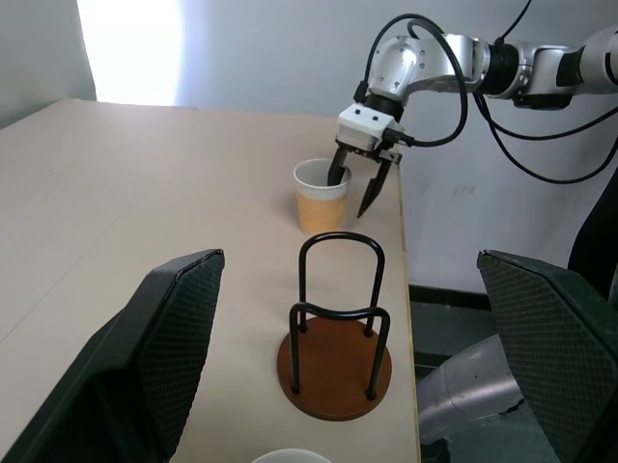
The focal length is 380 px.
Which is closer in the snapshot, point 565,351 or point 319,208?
point 565,351

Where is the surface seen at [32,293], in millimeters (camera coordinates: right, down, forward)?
(-305, 65, 410)

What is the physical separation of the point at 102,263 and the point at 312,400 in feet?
0.987

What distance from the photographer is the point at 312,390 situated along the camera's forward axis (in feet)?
1.023

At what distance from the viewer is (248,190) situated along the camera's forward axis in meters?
0.557

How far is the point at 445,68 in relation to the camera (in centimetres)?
39.6

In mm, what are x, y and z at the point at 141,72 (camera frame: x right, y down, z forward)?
(-413, -397, 918)

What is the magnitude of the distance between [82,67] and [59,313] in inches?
29.31

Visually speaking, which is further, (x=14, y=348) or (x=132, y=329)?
(x=14, y=348)

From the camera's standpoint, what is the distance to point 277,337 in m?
0.369

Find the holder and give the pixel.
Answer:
(335, 358)

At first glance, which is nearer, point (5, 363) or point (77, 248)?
point (5, 363)

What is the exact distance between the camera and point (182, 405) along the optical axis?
0.243 feet

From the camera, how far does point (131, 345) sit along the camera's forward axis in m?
0.060

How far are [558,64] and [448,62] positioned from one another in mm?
133

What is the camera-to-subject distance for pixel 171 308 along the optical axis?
2.74 inches

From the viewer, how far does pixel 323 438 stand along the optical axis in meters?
0.298

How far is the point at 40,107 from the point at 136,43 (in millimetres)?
260
